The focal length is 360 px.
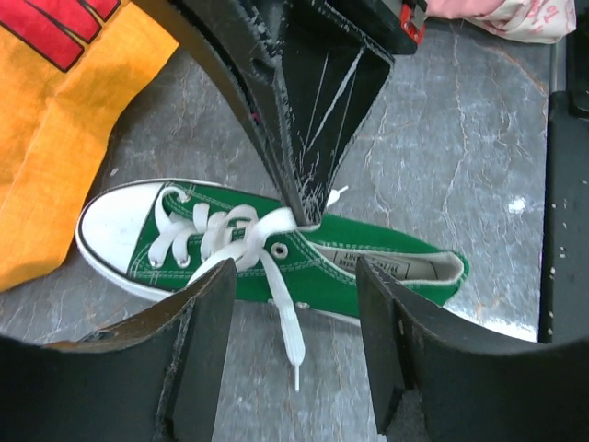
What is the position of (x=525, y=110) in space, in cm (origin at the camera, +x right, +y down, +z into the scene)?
(19.9, -9.9, 31.4)

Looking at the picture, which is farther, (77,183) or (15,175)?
(77,183)

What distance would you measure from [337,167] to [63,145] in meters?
0.220

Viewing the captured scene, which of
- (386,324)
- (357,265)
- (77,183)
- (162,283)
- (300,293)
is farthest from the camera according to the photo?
(77,183)

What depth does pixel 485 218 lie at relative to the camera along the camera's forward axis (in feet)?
0.909

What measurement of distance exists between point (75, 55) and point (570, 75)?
1.354ft

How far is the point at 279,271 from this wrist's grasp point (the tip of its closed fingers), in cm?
5.5

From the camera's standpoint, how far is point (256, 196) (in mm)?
264

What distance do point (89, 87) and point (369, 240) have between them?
0.787 ft

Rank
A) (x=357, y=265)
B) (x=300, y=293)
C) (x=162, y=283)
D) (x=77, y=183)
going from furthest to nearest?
(x=77, y=183) > (x=162, y=283) > (x=300, y=293) > (x=357, y=265)

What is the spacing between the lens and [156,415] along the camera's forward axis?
6.9 cm

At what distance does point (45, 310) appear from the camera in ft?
0.878

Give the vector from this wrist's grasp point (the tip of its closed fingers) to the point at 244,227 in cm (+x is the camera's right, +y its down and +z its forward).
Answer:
(-3.0, -1.5, 5.9)

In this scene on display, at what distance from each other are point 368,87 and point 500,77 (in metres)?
0.247

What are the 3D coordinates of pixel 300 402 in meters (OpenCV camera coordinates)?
(0.000, 0.118, 0.234)

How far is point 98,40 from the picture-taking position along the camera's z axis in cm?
26.9

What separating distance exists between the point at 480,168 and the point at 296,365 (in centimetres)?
21.3

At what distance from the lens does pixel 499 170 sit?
0.292 meters

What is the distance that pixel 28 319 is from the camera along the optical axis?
266mm

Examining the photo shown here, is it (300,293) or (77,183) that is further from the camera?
(77,183)

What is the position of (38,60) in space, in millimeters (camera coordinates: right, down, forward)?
(-183, -113, 249)

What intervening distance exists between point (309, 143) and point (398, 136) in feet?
0.614

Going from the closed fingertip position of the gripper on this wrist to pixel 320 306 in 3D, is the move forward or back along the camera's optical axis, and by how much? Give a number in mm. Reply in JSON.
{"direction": "forward", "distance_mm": 67}

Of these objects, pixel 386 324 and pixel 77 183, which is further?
pixel 77 183

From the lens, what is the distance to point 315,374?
240 mm

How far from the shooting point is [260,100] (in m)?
0.126

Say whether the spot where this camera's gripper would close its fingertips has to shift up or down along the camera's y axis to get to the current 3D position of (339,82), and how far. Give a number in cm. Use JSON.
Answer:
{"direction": "up", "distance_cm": 7.2}
